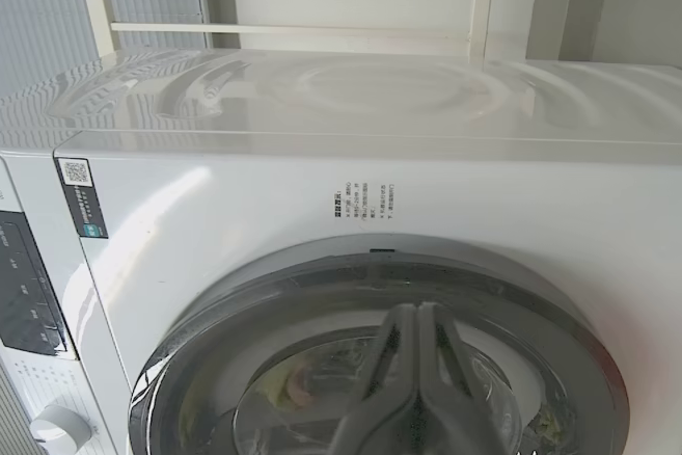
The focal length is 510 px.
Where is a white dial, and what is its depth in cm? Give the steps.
Position in the image: (58, 428)
Edge pixels: (42, 413), (78, 449)
Apparent size = sqrt((78 - 42)^2 + (449 - 413)^2) = 51 px
Actual size ≈ 4.8 cm
Distance from the camera = focal length * actual size / apparent size = 510 * 4.8 / 51 = 48.0 cm
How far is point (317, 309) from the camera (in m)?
0.362
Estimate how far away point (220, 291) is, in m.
0.374
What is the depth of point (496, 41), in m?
1.040
